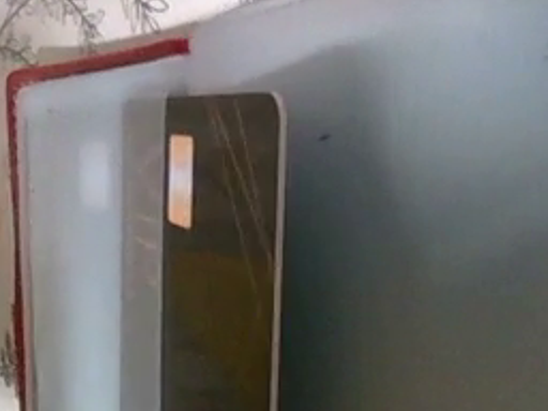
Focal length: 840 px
The distance between the lens and point 48,200 is 15.7 cm.
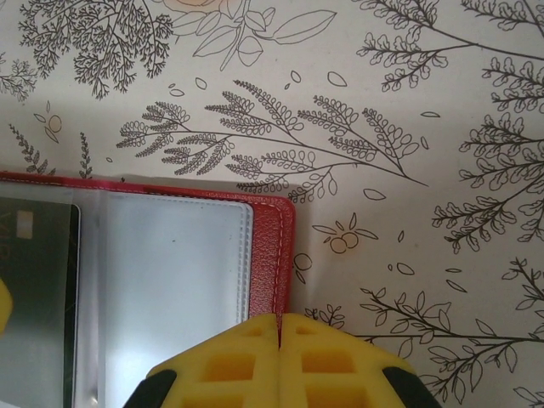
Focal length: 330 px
The distance between the lens and point 100,392 is 13.1 cm.
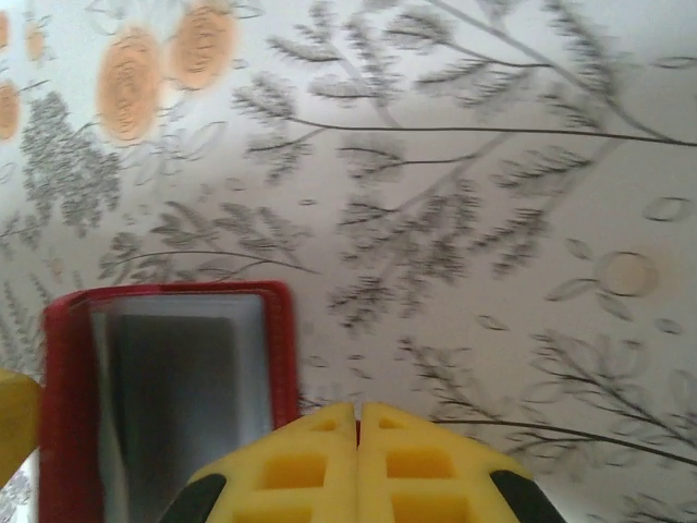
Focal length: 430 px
The distance between the lens and point 317,238 is 11.8 cm.
